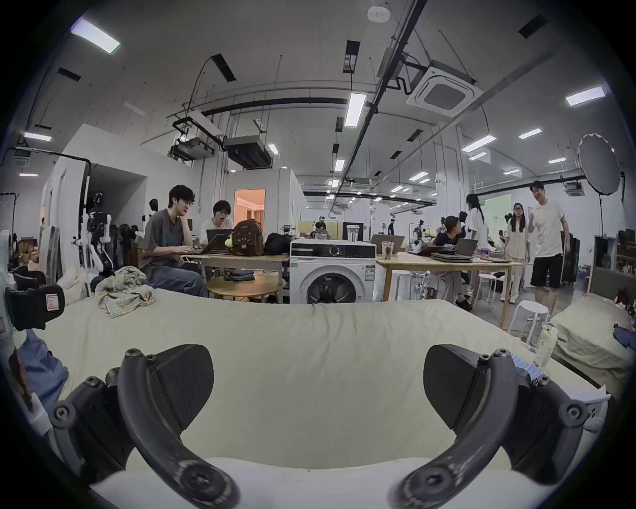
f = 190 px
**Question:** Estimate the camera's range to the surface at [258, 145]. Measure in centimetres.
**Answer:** 448.0 centimetres

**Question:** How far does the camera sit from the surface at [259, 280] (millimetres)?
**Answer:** 1806 millimetres

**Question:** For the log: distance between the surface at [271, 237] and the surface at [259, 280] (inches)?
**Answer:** 23.1 inches

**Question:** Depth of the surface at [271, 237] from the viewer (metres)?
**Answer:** 1.429 metres

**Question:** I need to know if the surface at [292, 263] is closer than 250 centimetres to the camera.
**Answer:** yes

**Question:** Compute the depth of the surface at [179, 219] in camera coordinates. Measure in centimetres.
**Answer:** 141.9 centimetres

